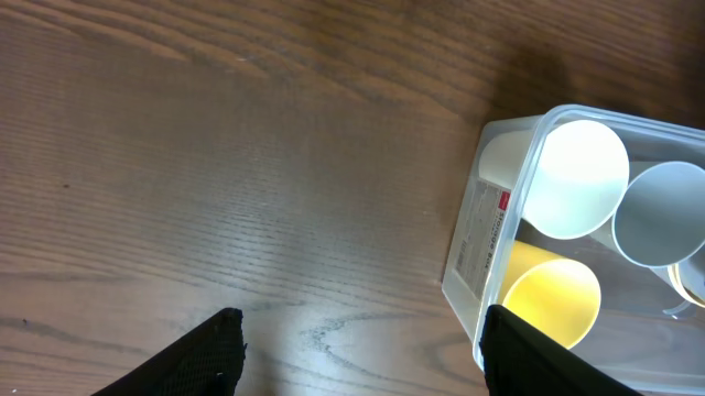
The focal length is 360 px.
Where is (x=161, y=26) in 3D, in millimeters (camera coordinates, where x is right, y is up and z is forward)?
(-140, 124, 256)

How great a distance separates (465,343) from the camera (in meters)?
0.352

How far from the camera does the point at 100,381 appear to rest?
0.311 meters

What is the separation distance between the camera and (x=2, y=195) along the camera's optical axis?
0.877 feet

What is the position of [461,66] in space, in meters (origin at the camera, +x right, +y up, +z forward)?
(0.086, 0.108, 0.290)

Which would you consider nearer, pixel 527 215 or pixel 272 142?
pixel 527 215

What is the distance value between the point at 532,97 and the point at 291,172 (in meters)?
0.214

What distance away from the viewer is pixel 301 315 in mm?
322

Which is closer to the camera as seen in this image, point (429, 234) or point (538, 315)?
point (538, 315)

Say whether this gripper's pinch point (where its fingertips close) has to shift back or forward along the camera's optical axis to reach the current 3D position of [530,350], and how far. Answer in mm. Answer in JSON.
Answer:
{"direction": "back", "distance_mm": 26}

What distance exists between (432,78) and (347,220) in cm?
13.6

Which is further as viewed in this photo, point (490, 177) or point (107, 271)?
point (107, 271)

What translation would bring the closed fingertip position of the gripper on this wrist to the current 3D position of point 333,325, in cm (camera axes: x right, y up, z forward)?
(-1.9, -8.2, 23.3)

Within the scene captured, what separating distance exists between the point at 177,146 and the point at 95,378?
220 mm

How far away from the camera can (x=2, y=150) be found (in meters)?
0.261

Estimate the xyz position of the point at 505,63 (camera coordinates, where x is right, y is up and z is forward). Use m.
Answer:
(0.124, 0.112, 0.294)

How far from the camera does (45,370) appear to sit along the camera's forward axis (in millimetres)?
302

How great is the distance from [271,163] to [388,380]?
0.778ft

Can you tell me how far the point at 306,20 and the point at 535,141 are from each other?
0.184 metres

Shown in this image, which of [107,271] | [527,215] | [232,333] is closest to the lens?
[232,333]

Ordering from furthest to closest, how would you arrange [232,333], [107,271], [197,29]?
1. [107,271]
2. [197,29]
3. [232,333]

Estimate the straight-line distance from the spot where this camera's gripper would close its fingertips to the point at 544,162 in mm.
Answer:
190

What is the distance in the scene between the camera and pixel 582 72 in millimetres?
304

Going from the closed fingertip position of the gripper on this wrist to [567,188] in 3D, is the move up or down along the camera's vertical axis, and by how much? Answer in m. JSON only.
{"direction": "up", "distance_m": 0.040}

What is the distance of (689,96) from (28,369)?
0.627 metres

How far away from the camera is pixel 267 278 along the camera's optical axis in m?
0.310

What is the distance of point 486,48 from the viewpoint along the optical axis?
290mm
